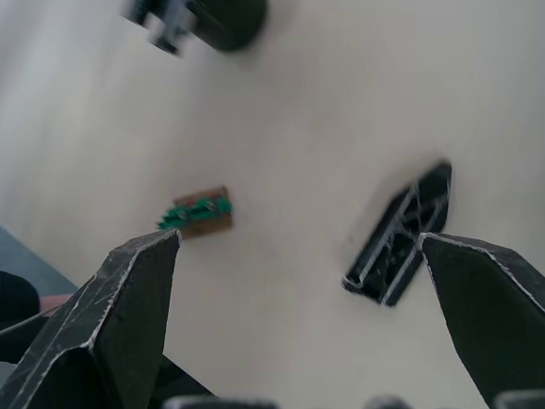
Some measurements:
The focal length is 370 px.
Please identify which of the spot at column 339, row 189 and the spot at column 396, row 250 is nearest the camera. The spot at column 396, row 250
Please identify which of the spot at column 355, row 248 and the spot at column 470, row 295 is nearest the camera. The spot at column 470, row 295
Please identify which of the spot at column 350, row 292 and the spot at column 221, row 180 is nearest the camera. The spot at column 350, row 292
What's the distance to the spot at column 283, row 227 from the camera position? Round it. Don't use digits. Twenty-one centimetres
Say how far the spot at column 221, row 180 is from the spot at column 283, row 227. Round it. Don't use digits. Five centimetres
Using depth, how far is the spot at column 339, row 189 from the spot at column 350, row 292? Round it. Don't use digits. Five centimetres
